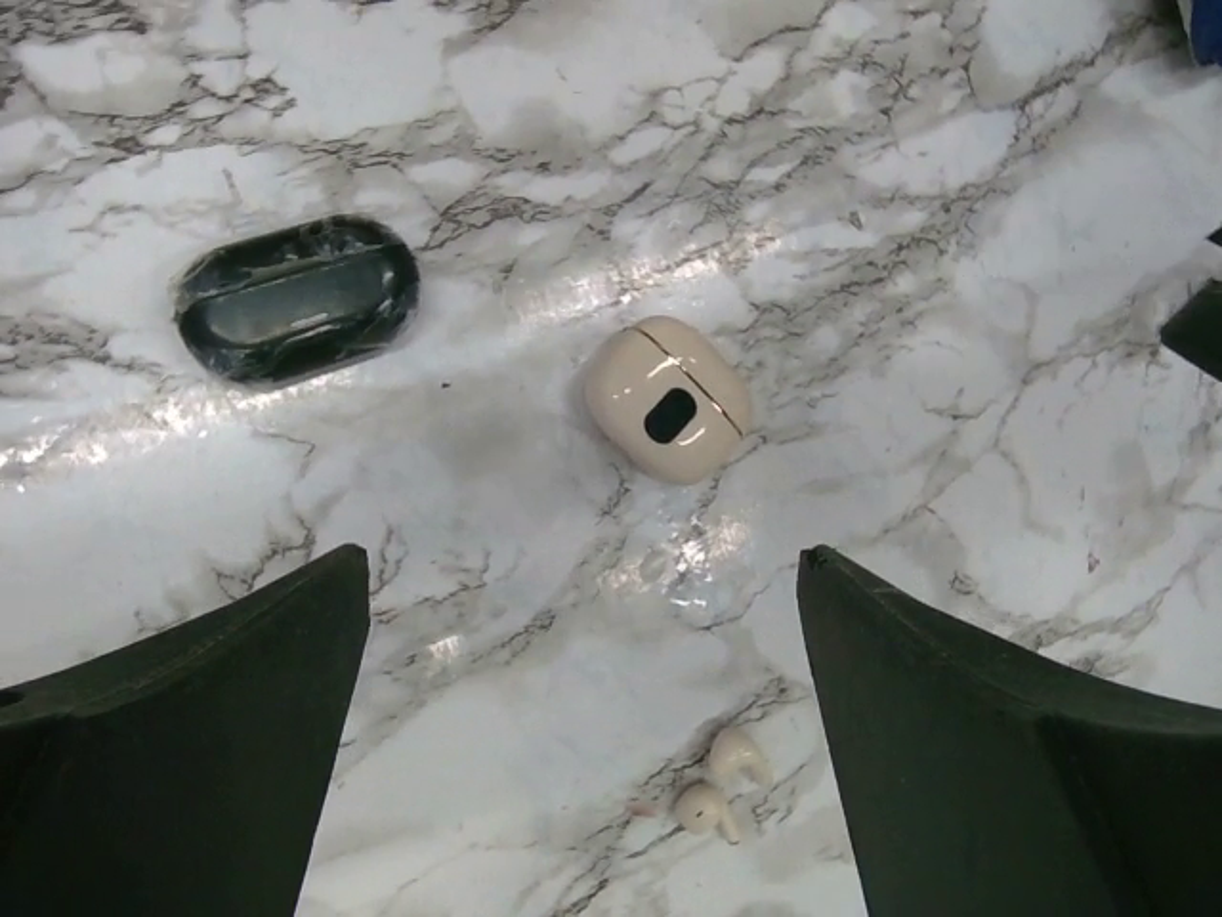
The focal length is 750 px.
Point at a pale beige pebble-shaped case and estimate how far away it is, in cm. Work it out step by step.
Position in the image: (669, 400)
Edge pixels: (609, 340), (726, 457)
Size in the image = √((726 - 609)² + (457 - 340)²) = 165 px
Physical size ≈ 5.5 cm
Distance = focal length · physical size / size in the image = 750 · 5.5 / 165 = 25.0 cm
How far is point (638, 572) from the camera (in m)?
0.26
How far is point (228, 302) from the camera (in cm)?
20.0
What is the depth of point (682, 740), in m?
0.27
